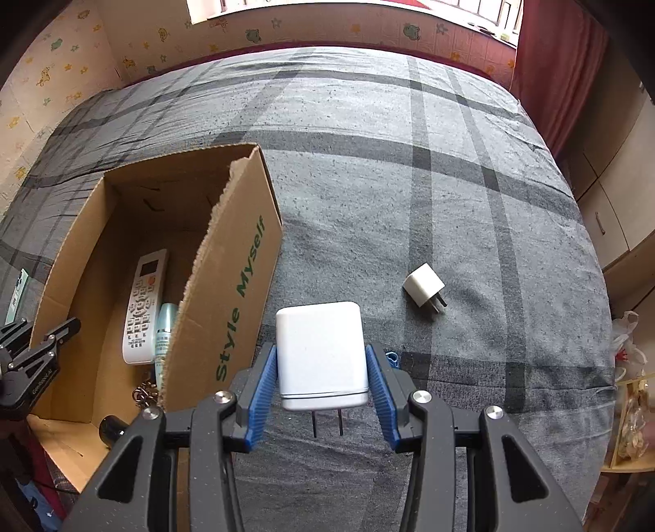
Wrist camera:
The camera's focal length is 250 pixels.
Prompt: Where along the depth axis is pixel (174, 176), counting from the camera? (Unit: centimeters) Digits only.
Response: 19.5

Prompt: Determine the distance from pixel (388, 494) to pixel (188, 326). (Unit: centimeters) Digits only.
Response: 20.7

Prompt: Could you check which is nearer to the camera, pixel (277, 284) or pixel (208, 292)?
Response: pixel (208, 292)

Prompt: Looking at this photo, what's the depth of pixel (505, 381)? (Unit: centimeters) Digits only.
Response: 18.8

Prompt: Checking: how far is pixel (188, 326) from my camera right now? (Unit: centimeters) Digits only.
Response: 11.3

Prompt: Tell me the distance from the camera to pixel (171, 253). (Unit: centimeters) Digits only.
Response: 26.3

Prompt: Tell me the distance from the camera to pixel (388, 494). (Unit: centimeters) Digits only.
Response: 15.6

